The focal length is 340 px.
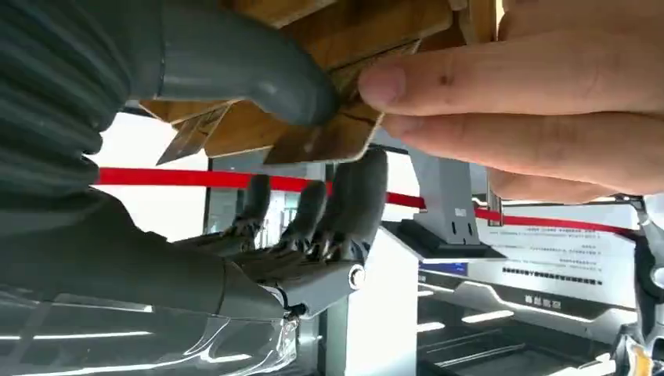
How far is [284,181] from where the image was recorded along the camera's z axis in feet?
3.68

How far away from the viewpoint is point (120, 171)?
0.86 m
